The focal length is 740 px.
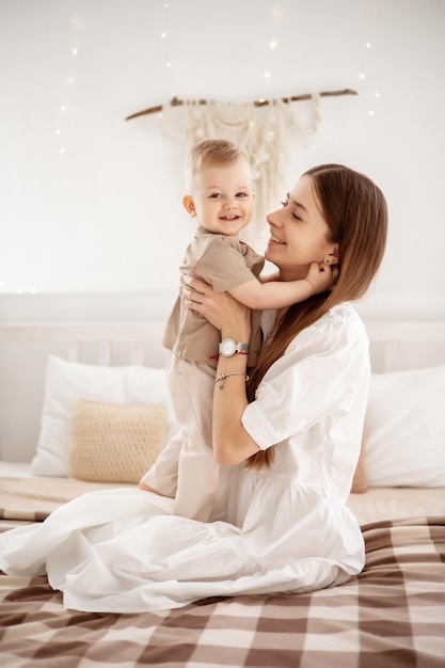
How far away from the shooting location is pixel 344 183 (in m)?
1.61

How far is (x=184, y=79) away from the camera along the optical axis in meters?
3.02

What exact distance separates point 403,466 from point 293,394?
1.12 meters

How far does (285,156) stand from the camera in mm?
2916

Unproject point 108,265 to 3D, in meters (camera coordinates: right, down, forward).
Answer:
(-0.49, -0.29, 3.16)

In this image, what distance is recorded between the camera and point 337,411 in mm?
1552

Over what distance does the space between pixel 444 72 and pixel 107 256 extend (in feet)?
5.03

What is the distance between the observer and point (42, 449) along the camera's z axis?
9.07 feet

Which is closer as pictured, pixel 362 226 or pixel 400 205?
pixel 362 226

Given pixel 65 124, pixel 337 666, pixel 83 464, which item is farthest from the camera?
pixel 65 124

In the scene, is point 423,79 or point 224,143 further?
point 423,79

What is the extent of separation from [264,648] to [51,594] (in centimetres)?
51

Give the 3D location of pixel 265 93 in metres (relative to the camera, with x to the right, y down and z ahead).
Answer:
(0.17, -0.96, 2.96)

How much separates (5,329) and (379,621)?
217cm

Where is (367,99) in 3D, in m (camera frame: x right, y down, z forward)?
(0.56, -0.91, 2.89)

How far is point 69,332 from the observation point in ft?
9.94

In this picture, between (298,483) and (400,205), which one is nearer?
(298,483)

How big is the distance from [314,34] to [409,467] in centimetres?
170

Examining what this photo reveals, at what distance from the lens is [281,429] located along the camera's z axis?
4.87 feet

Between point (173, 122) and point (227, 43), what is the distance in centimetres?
38

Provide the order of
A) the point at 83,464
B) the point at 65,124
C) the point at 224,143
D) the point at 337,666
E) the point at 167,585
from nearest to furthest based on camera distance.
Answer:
the point at 337,666
the point at 167,585
the point at 224,143
the point at 83,464
the point at 65,124

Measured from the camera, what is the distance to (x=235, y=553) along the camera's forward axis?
151cm

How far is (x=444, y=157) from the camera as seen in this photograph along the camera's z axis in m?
2.87
